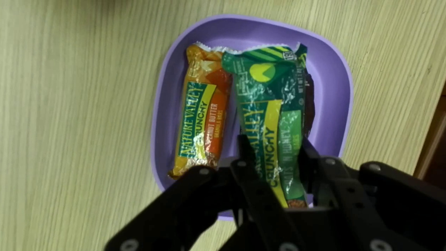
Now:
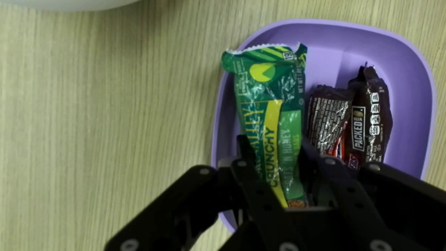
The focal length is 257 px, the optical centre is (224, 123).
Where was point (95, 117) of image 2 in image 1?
[49, 86]
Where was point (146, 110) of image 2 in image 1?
[97, 84]
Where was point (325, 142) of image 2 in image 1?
hidden
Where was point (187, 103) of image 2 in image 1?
[136, 81]
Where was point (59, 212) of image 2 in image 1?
[10, 171]
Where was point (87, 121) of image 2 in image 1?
[41, 90]
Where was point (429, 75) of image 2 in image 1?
[348, 75]
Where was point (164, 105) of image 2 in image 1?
[114, 81]
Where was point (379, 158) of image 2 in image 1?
hidden
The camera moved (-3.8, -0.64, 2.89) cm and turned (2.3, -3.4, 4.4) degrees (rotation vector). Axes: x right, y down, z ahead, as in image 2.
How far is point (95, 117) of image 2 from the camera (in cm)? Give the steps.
Match in image 1: (49, 86)
Lens distortion: small
Without the rotation = (49, 86) rotated by (-2.3, 3.4, -4.4) degrees = (69, 110)
Parallax in x = 69 - 95 = -26 px
Pixels from centre = 69 - 224 = -155 px
Depth = (focal length · move right - pixels from centre · move ahead) / parallax = (257 · (-3.8) - (-155) · 2.89) / (-26) = (-976.6 - (-447.95)) / (-26) = -528.65 / (-26) = 20.3 cm
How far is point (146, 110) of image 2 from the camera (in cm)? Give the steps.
Match in image 1: (97, 84)
Lens distortion: small
Without the rotation = (97, 84) rotated by (-2.3, 3.4, -4.4) degrees = (114, 104)
Parallax in x = 114 - 146 = -32 px
Pixels from centre = 114 - 224 = -110 px
Depth = (focal length · move right - pixels from centre · move ahead) / parallax = (257 · (-3.8) - (-110) · 2.89) / (-32) = (-976.6 - (-317.9)) / (-32) = -658.7 / (-32) = 20.6 cm
